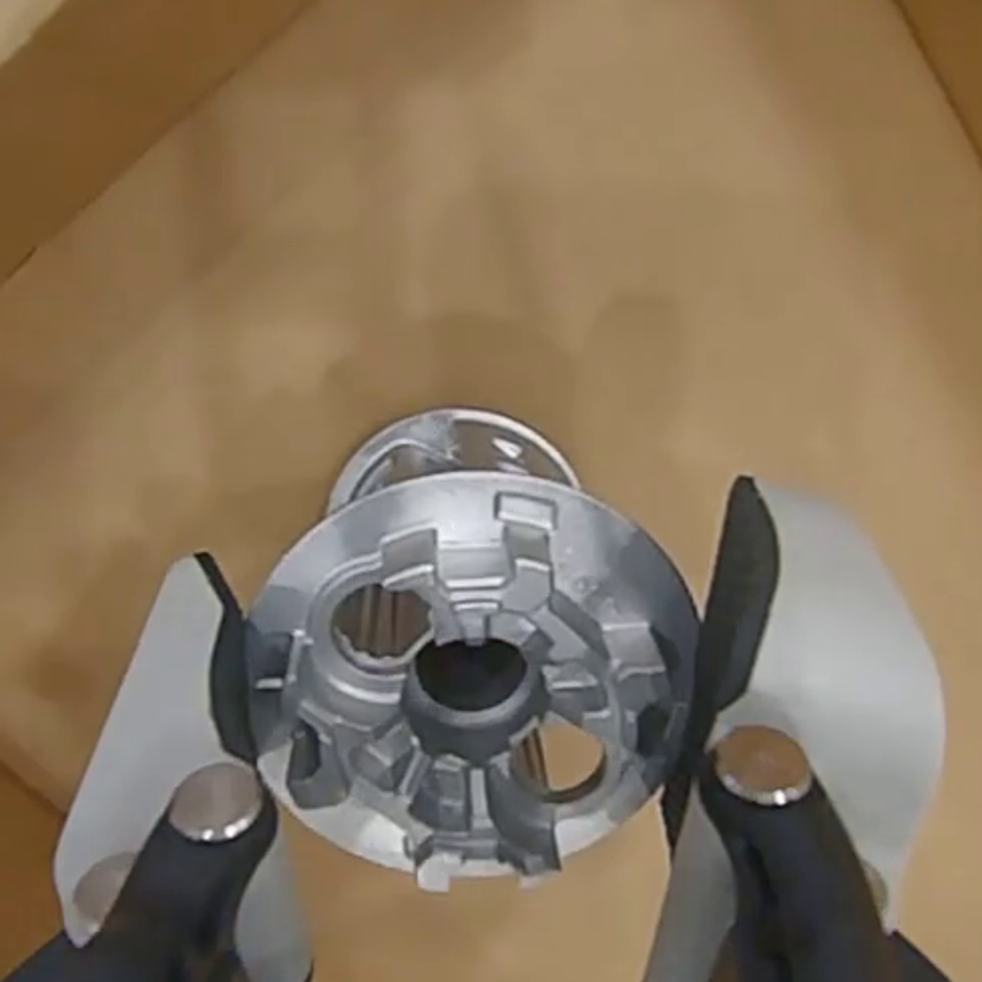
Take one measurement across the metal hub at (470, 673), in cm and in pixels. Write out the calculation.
Real size ≈ 5.1 cm
Edge pixels: (351, 850), (589, 497)
Apparent size = √((589 - 351)² + (850 - 497)²) = 426 px
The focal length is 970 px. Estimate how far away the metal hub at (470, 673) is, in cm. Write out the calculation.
Distance from the camera = focal length · real size / apparent size = 970 · 5.1 / 426 = 11.6 cm
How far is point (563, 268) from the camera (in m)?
0.159
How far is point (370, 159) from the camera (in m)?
0.151
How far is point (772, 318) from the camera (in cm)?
16.5
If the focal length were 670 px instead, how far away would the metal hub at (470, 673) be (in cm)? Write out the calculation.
Distance from the camera = focal length · real size / apparent size = 670 · 5.1 / 426 = 8.0 cm
